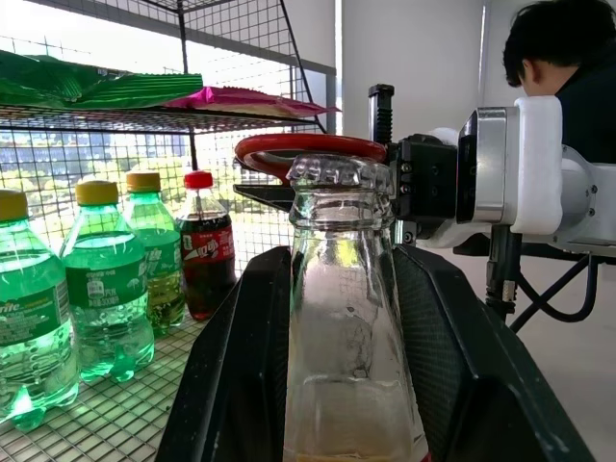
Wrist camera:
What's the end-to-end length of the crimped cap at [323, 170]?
26 millimetres
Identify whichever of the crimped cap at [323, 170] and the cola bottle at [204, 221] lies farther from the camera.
the cola bottle
